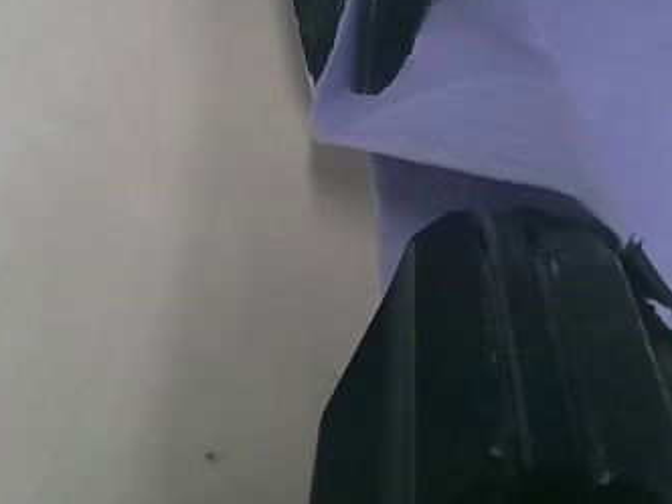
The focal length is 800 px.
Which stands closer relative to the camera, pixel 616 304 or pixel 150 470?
pixel 616 304

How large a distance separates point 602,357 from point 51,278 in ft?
0.261

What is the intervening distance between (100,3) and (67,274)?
0.145 ft

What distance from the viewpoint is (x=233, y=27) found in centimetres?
12.1

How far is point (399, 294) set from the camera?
0.232 ft

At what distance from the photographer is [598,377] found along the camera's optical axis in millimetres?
60

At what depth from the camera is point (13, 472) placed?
107mm

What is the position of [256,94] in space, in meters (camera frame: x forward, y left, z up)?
(0.117, 0.012, 0.023)

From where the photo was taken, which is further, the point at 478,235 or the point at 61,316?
the point at 61,316

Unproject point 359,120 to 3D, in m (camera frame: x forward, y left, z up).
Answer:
(0.102, -0.003, 0.017)

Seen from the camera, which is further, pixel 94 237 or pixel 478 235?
pixel 94 237

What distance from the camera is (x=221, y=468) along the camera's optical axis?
104 mm

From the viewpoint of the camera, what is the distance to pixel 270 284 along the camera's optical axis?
0.108 m

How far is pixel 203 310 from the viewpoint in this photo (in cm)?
10.9

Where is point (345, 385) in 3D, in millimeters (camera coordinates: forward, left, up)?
(69, -1, -11)

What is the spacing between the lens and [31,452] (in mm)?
108

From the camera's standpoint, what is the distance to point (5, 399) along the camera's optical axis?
4.33 inches

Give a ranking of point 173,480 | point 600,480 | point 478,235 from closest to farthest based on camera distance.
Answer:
point 600,480 < point 478,235 < point 173,480

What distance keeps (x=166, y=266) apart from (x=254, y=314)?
1.4cm

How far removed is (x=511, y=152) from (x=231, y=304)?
0.136 ft

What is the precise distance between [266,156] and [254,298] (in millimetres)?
20

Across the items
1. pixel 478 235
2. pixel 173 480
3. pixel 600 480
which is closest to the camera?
pixel 600 480
